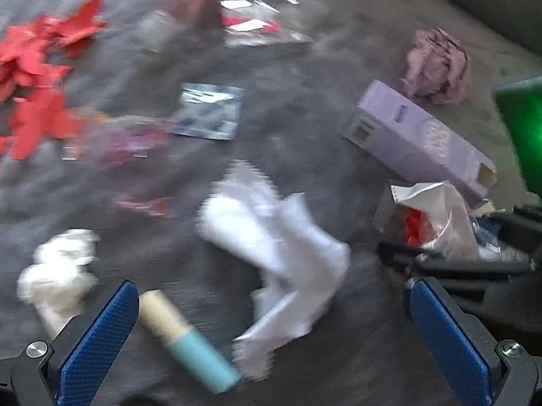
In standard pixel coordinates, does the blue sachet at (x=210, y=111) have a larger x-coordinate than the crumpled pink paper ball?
no
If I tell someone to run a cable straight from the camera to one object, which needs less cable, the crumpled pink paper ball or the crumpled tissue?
the crumpled tissue
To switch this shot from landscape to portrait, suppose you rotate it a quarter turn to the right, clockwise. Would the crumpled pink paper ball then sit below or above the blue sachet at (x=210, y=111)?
below
